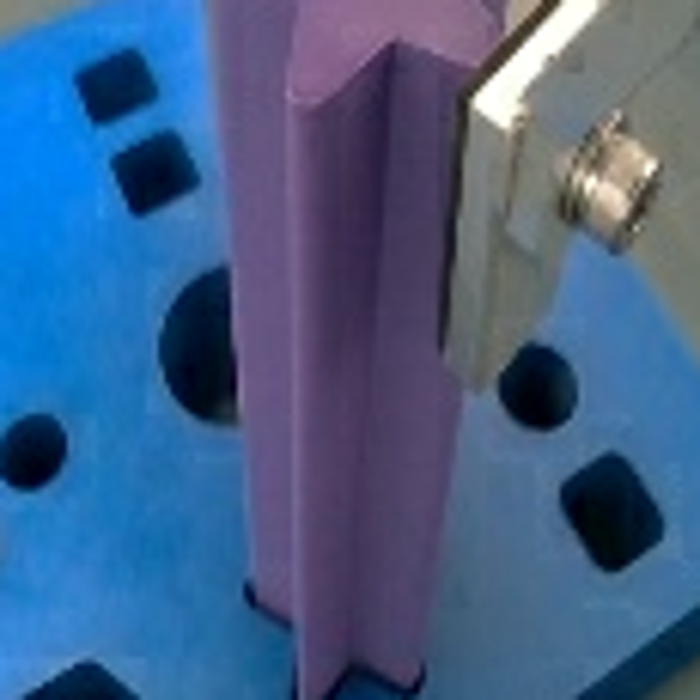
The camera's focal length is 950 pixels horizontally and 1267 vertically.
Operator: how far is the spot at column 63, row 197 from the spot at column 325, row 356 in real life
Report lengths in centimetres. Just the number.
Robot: 18.0
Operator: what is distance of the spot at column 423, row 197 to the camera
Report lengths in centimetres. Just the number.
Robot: 12.2
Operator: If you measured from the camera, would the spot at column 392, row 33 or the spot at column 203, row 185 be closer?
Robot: spot at column 392, row 33
